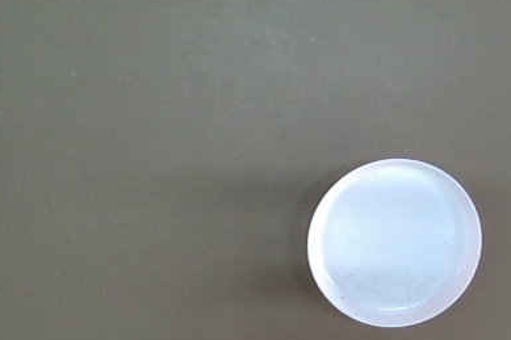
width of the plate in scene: 18.5 centimeters
